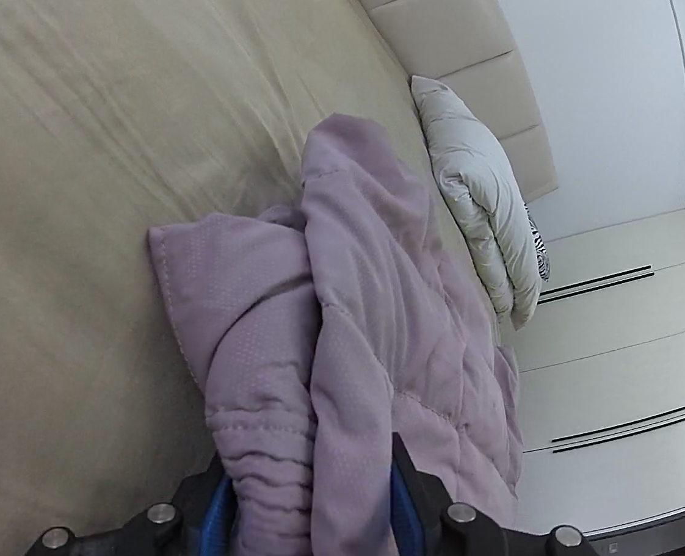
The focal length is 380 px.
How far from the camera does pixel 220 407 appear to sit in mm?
88

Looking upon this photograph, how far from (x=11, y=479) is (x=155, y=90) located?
15.3 cm

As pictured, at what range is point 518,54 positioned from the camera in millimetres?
1352

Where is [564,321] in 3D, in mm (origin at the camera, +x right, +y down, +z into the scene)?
(1227, 189, 1801)

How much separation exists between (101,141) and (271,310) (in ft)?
0.280

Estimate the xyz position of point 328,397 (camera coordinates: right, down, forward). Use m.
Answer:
(-0.003, 0.031, 0.095)

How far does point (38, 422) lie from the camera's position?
67mm

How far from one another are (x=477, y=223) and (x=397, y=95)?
1.435ft

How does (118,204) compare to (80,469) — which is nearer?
(80,469)

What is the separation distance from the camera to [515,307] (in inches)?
54.15

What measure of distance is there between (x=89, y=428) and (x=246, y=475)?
4.7cm

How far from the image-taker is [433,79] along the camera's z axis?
1460mm

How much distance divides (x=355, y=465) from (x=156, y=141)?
0.442 feet

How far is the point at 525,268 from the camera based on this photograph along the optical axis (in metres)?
1.204

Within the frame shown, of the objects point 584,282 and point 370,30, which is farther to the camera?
point 584,282

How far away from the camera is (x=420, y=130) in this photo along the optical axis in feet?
3.981

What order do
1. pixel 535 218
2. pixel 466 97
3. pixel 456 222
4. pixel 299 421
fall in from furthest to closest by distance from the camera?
pixel 535 218 → pixel 466 97 → pixel 456 222 → pixel 299 421

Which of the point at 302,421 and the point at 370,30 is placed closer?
the point at 302,421

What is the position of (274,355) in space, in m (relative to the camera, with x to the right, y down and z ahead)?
(-0.018, 0.020, 0.096)

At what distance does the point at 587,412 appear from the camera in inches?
59.24

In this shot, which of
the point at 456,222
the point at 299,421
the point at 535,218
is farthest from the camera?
the point at 535,218

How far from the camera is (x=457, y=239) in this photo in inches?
40.22

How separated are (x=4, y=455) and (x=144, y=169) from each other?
4.16 inches
